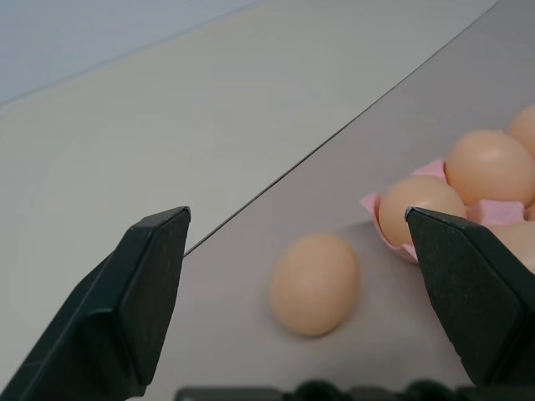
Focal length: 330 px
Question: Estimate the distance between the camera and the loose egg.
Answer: 134 millimeters.

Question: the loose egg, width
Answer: 39 millimeters.

